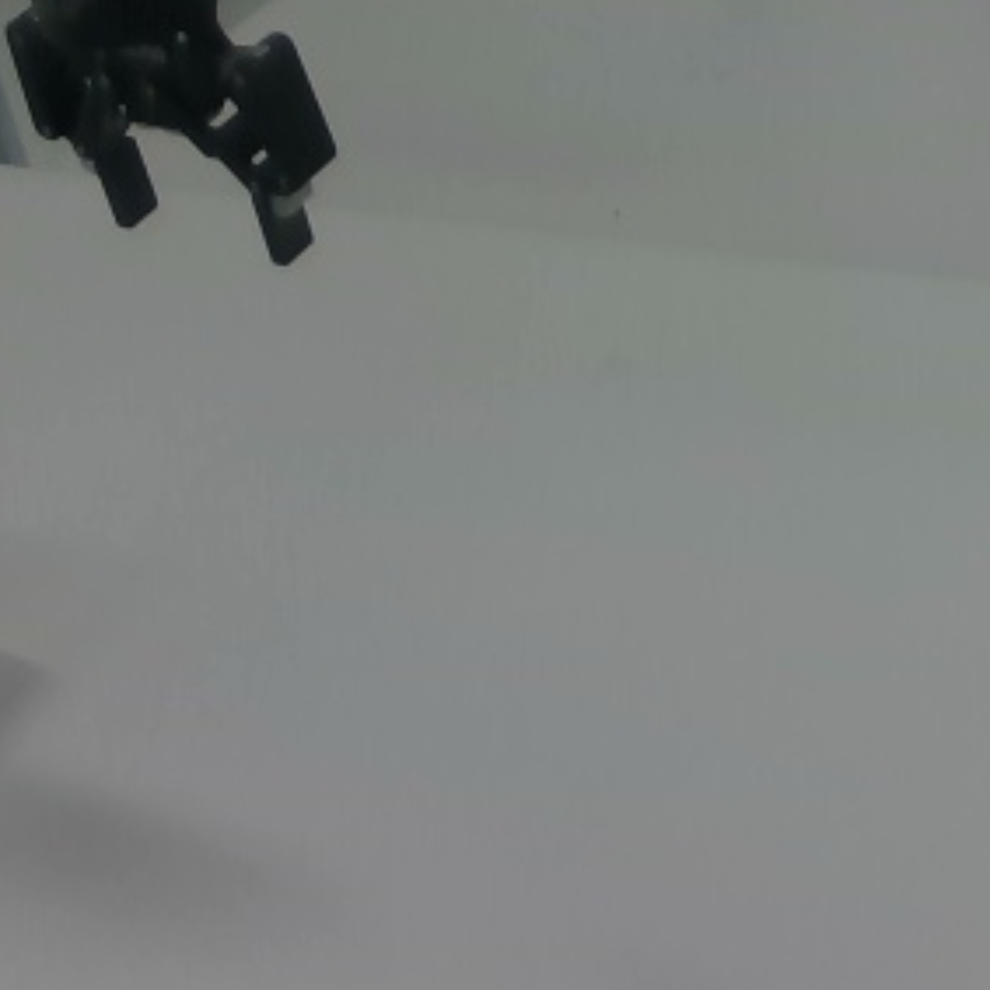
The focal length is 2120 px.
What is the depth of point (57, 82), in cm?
91.9
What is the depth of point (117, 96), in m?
0.888
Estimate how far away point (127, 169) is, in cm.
94.2
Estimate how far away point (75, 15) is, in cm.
82.8
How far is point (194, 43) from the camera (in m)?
0.846
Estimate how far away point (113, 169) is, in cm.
93.5
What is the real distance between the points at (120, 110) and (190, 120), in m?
0.049
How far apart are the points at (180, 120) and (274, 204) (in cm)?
5.2
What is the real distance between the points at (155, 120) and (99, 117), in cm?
2.7
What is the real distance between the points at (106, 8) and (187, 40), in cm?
3.6
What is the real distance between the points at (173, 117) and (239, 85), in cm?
4.4
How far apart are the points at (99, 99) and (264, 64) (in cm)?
9.1
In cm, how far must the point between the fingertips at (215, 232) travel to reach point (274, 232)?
5.3
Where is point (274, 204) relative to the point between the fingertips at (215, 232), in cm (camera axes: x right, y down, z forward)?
3.3, -0.9, -4.9
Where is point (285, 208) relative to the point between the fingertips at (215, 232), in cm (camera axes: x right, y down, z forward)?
3.7, -0.7, -5.1
